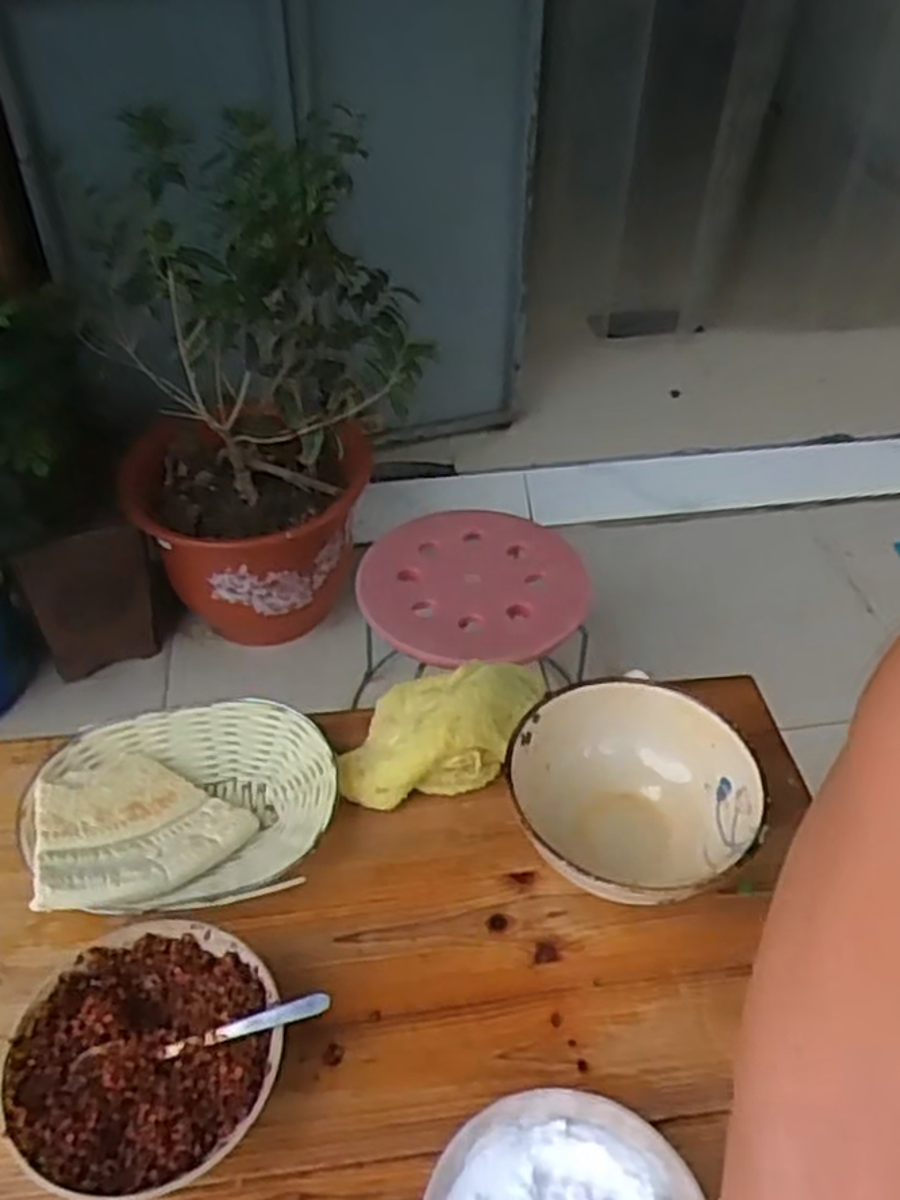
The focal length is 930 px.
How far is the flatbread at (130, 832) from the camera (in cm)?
64.5
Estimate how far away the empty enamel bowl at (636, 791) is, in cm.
64.7
